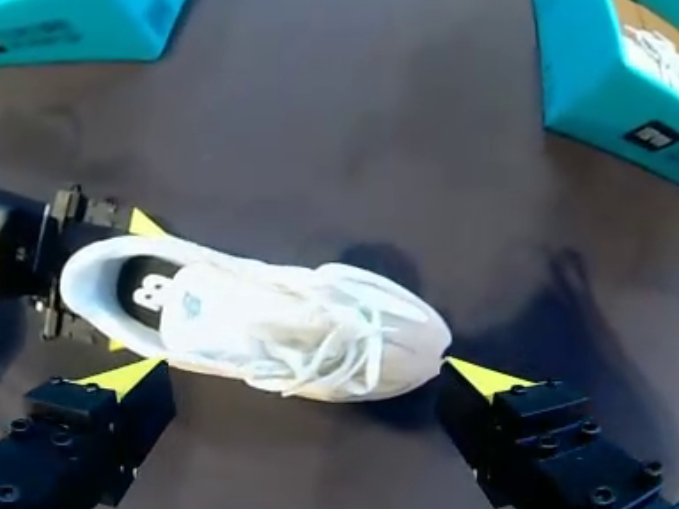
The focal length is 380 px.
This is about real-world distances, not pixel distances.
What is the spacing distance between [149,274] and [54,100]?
273 millimetres

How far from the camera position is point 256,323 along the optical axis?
0.226 meters

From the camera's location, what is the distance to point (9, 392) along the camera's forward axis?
0.998 ft

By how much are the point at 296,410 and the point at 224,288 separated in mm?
151

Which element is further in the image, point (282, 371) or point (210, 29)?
point (210, 29)

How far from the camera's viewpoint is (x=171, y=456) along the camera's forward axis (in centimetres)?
30.8

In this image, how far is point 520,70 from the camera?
330 millimetres

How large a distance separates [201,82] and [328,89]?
128 millimetres

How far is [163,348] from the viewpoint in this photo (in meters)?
0.238

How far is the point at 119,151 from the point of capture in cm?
31.9

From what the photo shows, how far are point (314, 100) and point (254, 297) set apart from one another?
0.648 feet

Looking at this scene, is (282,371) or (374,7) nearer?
(282,371)

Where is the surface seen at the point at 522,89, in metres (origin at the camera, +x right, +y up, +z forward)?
(0.194, 0.166, 0.329)

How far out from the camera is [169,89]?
32.2 cm

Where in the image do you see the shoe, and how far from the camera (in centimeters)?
[266, 314], 22.5 centimeters

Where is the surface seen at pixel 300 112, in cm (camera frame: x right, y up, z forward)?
(-3.4, 13.0, 32.4)

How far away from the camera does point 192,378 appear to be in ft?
1.023

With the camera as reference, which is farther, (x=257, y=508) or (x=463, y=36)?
(x=463, y=36)
